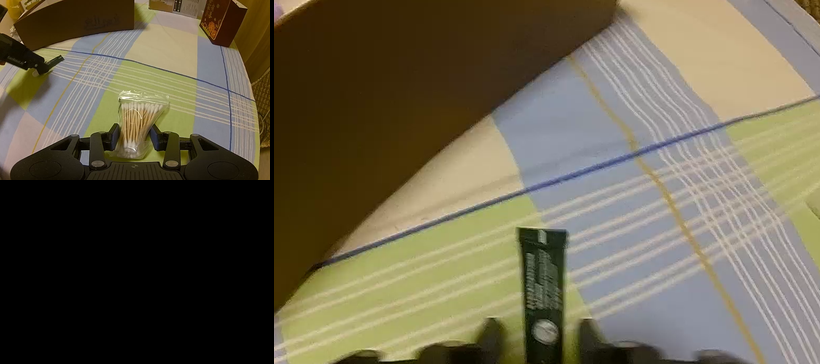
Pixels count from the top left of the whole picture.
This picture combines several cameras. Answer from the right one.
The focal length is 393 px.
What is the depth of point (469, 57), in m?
0.17
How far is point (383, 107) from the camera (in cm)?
14.2
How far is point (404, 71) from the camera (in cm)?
13.8
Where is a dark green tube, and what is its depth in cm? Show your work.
Position in the image: (542, 289)
Edge pixels: (523, 316), (565, 316)
Span in the image = 565 − 523 = 42 px
Actual span ≈ 1.8 cm
Distance from the camera = focal length × actual span ÷ span in the image = 393 × 1.8 ÷ 42 = 16.8 cm
